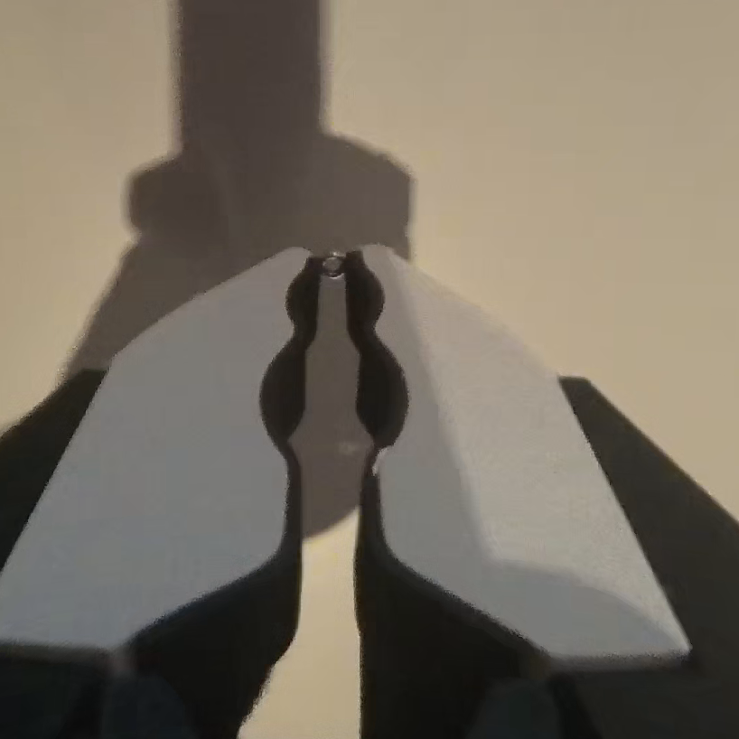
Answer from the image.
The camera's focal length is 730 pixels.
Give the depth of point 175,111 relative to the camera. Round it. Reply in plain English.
In this image, the depth of point 175,111 is roughly 24 centimetres.

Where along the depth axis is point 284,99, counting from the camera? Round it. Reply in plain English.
Looking through the camera, point 284,99 is about 25 centimetres away.

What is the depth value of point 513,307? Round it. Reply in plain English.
In camera coordinates, point 513,307 has a depth of 27 centimetres.

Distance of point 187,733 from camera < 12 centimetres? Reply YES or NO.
YES

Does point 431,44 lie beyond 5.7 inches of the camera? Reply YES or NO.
YES

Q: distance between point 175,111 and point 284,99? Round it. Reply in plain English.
The actual distance between point 175,111 and point 284,99 is close to 4 centimetres.

